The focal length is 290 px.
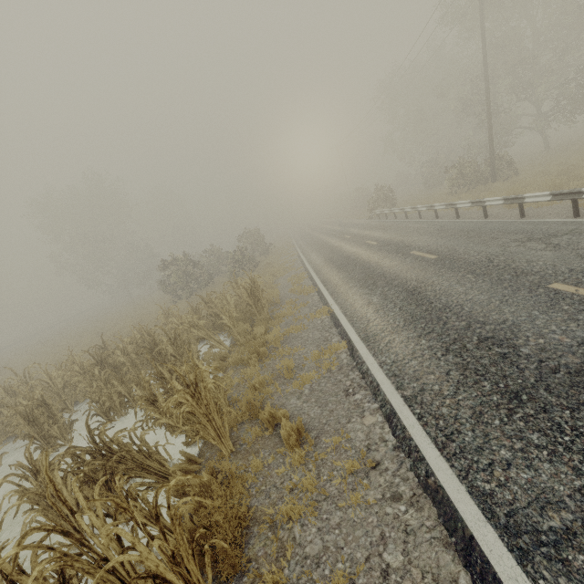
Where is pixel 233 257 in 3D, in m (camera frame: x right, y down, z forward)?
(-4.59, -2.67, 22.80)

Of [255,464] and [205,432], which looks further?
[205,432]

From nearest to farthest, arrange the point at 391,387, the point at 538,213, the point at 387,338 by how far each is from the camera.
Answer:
the point at 391,387, the point at 387,338, the point at 538,213

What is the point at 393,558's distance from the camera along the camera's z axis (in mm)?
2664

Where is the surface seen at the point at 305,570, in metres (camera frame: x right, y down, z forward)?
(0.12, 2.62, 2.75)

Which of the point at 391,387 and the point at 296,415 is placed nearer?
the point at 391,387

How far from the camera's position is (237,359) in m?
8.03

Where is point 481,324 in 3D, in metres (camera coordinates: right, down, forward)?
(3.31, 0.57, 5.11)

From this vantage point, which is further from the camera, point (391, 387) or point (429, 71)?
point (429, 71)

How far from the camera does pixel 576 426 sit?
2.93 meters

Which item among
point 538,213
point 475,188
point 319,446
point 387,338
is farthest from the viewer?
point 475,188

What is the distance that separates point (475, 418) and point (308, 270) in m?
12.7

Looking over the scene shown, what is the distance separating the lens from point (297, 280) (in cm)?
1488

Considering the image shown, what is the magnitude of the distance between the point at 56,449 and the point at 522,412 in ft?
33.5

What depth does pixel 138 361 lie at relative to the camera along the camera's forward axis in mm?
9242

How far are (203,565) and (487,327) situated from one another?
5.22 m

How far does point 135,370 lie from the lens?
8.69 metres

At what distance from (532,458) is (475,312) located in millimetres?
3163

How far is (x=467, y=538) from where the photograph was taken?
251 centimetres

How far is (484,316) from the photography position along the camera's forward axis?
5293 millimetres

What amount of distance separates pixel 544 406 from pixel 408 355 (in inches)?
80.6

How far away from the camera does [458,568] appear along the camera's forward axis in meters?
2.42
